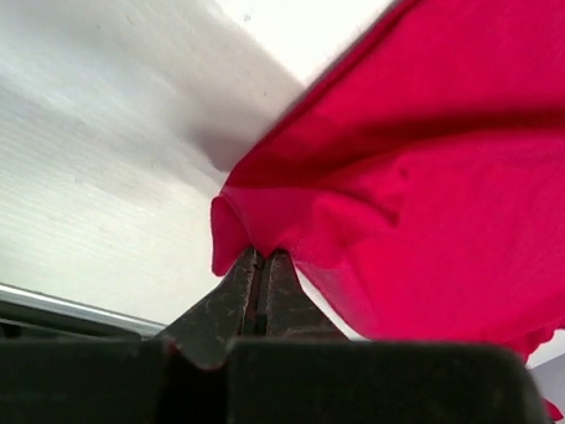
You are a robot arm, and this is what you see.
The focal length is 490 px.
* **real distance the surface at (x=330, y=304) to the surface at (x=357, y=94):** 17.3 centimetres.
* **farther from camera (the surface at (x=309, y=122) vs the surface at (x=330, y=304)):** The surface at (x=330, y=304).
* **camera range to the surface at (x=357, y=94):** 18.0 centimetres.
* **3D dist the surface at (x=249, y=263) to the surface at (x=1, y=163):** 9.3 centimetres.
